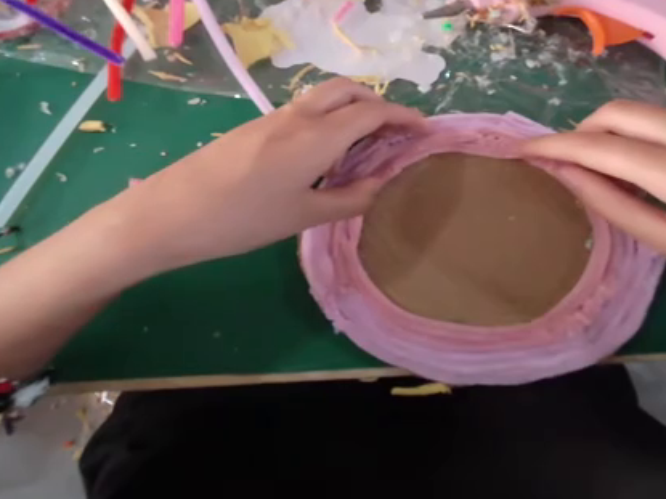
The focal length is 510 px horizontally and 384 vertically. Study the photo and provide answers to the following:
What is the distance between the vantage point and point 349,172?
228mm

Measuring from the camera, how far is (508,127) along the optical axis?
22.9 centimetres

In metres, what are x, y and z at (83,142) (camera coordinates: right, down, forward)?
(-0.123, -0.068, 0.236)

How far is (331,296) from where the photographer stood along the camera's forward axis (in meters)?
0.223

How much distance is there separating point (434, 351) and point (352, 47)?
0.186m

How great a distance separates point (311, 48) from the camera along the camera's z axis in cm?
23.8

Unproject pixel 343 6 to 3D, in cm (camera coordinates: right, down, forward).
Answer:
(0.6, -16.4, 23.1)

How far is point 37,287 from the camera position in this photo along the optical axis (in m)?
0.162

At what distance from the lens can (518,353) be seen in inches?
8.78

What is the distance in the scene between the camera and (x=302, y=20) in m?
0.238

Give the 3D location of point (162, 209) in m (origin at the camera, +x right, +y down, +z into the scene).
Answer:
(-0.055, -0.017, 0.164)

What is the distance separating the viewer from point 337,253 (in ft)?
0.736

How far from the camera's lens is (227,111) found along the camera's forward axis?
24.2cm
